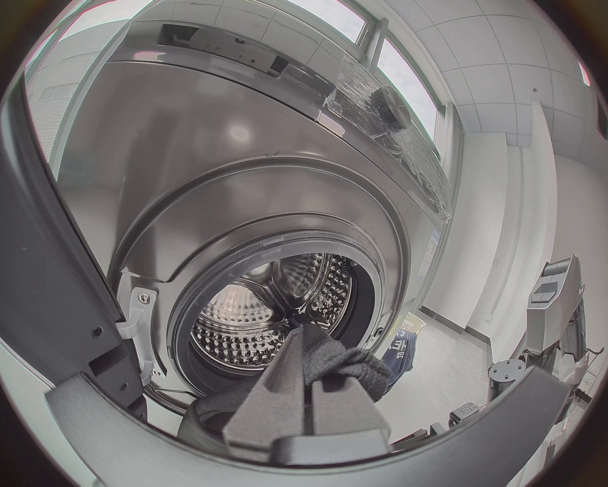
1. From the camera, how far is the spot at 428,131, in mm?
1431 mm.
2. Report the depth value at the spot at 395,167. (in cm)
19.0 cm.
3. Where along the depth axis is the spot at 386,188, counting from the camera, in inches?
7.7 in.
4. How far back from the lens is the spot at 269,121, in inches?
4.6 in.
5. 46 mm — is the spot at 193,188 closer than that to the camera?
No.
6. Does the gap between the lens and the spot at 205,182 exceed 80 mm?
Yes.
